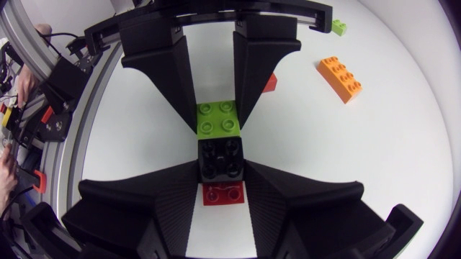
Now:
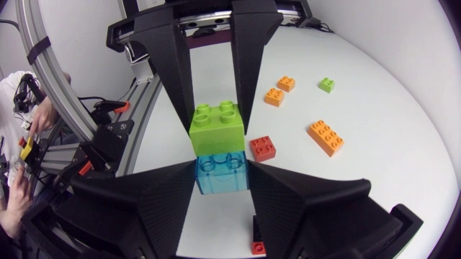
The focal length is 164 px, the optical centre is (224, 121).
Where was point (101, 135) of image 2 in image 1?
[59, 70]
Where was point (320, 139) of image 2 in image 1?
[333, 79]
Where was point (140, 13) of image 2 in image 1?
moved
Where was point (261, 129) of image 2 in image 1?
hidden
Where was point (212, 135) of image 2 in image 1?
moved
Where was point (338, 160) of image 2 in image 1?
[354, 110]
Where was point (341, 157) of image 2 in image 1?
[358, 106]
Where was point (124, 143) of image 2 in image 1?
[87, 76]
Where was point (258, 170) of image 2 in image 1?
on the gripper
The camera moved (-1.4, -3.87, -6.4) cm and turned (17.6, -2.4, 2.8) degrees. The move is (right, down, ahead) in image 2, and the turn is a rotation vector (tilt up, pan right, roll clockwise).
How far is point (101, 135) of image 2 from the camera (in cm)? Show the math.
Match in image 1: (59, 70)
Lens distortion: too large to triangulate
Depth ≈ 20.3 cm
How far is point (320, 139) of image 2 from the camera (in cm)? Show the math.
Match in image 1: (333, 79)
Lens distortion: too large to triangulate
Depth ≈ 23.8 cm
